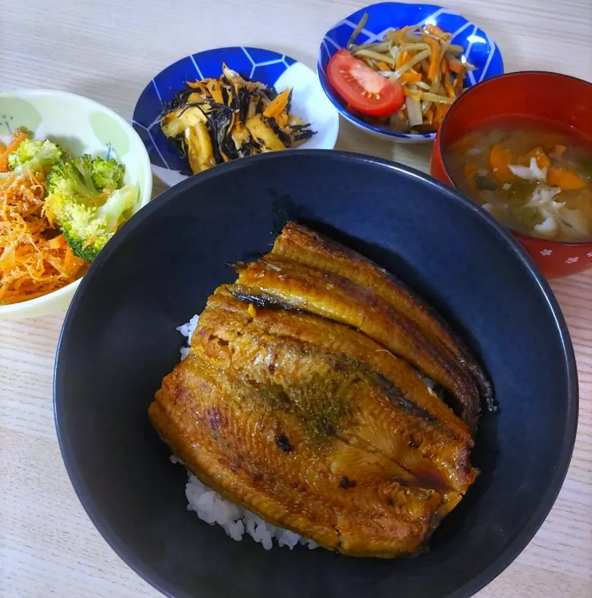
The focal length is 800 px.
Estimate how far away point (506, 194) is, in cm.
39.6
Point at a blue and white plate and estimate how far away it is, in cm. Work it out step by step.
Location: (246, 67)
Endpoints: (134, 115), (319, 86)
Apparent size = √((319 − 134)² + (115 − 86)²) = 187 px
Actual size ≈ 10.4 cm
Depth = focal length × actual size / apparent size = 800 × 10.4 / 187 = 44.5 cm
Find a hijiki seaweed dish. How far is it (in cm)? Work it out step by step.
Location: (230, 119)
Endpoints: (161, 122), (308, 123)
Apparent size = √((308 − 161)² + (123 − 122)²) = 147 px
Actual size ≈ 8.0 cm
Depth = focal length × actual size / apparent size = 800 × 8.0 / 147 = 43.5 cm
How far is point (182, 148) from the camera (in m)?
0.437
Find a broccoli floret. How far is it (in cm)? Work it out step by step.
Location: (86, 204)
Endpoints: (74, 158), (98, 253)
Apparent size = √((98 − 74)² + (253 − 158)²) = 98 px
Actual size ≈ 4.9 cm
Depth = focal length × actual size / apparent size = 800 × 4.9 / 98 = 40.0 cm
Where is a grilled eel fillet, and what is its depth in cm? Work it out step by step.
Location: (326, 399)
Endpoints: (210, 298), (449, 510)
Apparent size = √((449 − 210)² + (510 − 298)²) = 319 px
Actual size ≈ 13.2 cm
Depth = focal length × actual size / apparent size = 800 × 13.2 / 319 = 33.1 cm
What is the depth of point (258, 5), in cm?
49.7
